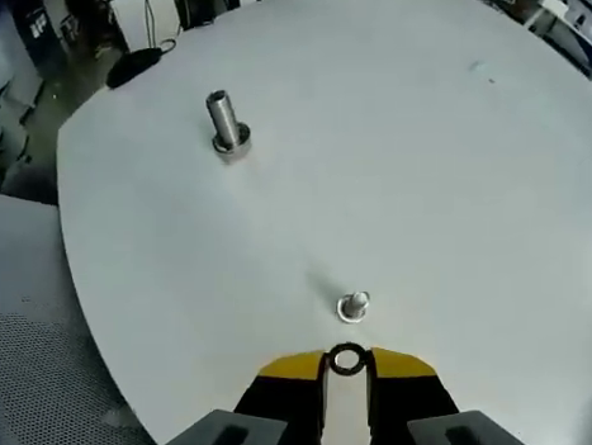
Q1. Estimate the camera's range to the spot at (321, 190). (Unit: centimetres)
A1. About 22.1 cm from the camera.

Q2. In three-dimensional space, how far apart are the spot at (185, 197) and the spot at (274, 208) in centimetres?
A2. Approximately 8.6 cm.

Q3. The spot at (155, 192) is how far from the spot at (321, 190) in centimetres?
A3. It's about 16.1 cm.

